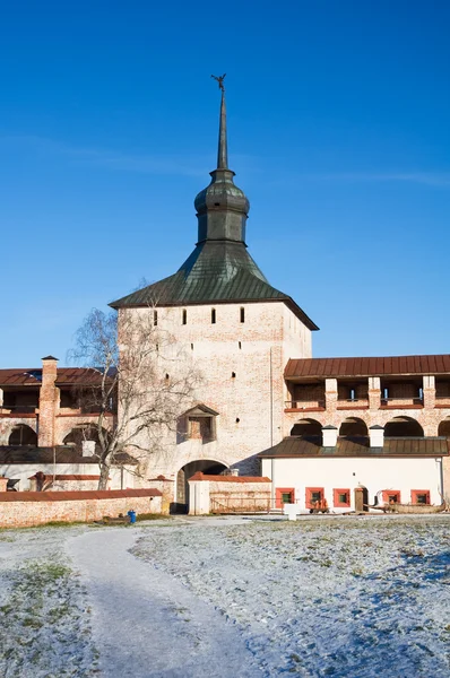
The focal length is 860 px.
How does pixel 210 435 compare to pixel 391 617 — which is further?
pixel 210 435

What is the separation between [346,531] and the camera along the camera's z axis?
2147cm

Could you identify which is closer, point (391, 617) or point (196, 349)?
point (391, 617)

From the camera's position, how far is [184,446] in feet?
131

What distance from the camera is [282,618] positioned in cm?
1067

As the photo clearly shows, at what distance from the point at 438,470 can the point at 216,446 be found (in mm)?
10107

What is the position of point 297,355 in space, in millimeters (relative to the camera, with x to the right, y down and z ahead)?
(3688, 829, 43594)

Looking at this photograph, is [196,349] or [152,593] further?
[196,349]

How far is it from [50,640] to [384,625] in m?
3.82

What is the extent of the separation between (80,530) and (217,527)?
4.03 metres

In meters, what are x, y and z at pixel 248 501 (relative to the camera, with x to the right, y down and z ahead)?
(0.97, 6.78, 36.00)

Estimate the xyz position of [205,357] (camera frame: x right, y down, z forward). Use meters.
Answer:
(-0.93, 0.88, 40.56)

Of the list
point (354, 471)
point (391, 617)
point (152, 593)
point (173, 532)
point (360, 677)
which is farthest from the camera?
point (354, 471)

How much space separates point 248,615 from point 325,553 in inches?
232

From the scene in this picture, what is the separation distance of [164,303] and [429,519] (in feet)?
61.1

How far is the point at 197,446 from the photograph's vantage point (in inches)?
1566

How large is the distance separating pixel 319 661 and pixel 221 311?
32.5 metres

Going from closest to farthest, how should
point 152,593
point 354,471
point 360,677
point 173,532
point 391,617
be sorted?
point 360,677
point 391,617
point 152,593
point 173,532
point 354,471

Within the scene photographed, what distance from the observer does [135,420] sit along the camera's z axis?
4041 cm

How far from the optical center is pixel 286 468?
121 ft

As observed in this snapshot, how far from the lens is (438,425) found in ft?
128

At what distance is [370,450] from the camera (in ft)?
121

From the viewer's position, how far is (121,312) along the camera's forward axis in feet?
137
